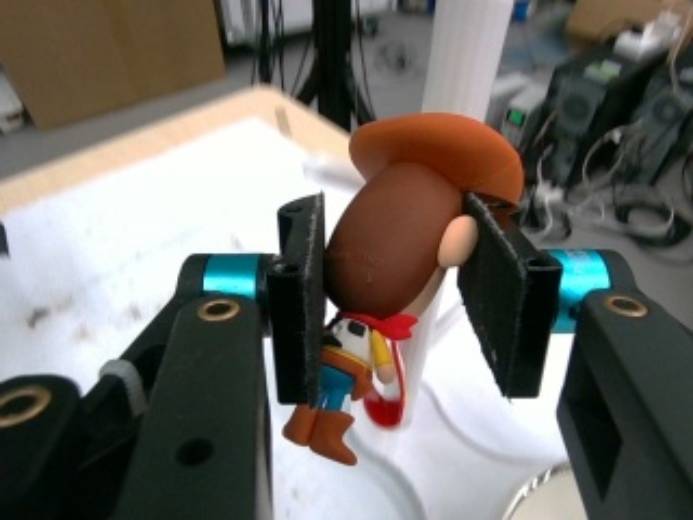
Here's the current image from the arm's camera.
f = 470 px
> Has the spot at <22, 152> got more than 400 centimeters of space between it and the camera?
No
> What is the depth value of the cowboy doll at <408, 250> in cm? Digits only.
10.4
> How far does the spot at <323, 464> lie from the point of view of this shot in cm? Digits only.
28.4
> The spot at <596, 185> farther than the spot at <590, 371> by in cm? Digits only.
141.3
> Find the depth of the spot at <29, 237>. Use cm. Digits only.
42.1
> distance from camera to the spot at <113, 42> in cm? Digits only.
170.3
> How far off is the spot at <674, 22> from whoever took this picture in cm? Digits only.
138.9
